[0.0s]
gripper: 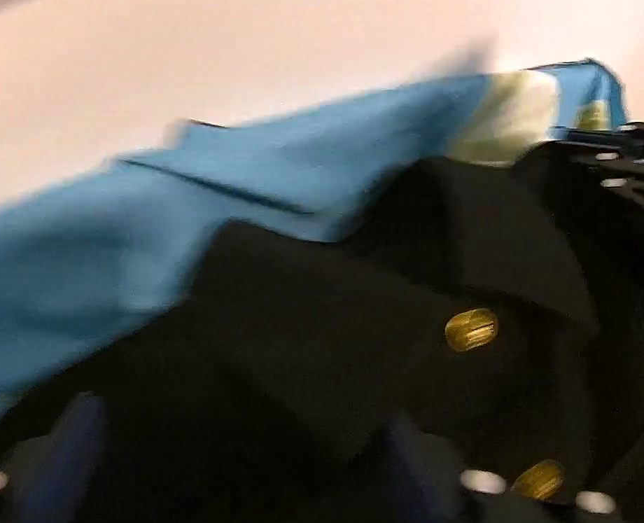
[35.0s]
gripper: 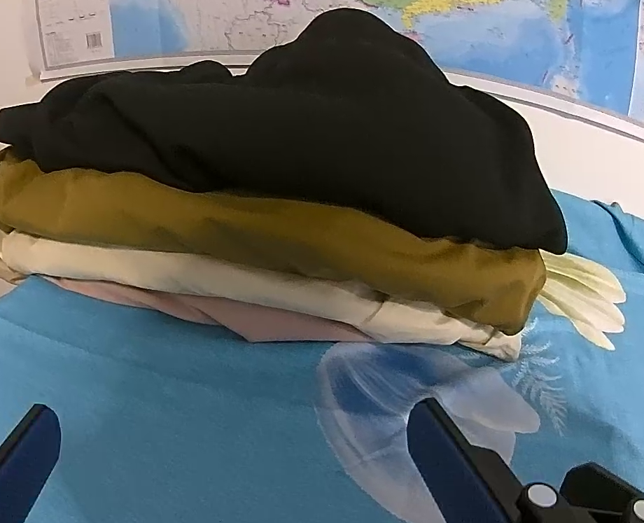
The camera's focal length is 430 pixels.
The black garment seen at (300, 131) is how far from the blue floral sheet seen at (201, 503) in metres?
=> 0.201
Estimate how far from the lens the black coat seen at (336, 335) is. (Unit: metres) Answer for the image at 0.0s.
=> 0.150
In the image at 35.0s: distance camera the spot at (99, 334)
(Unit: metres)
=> 0.278
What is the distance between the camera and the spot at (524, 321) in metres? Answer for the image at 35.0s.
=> 0.258
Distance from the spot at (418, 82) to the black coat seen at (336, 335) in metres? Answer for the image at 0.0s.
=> 0.180
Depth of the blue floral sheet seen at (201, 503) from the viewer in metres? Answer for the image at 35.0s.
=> 0.185
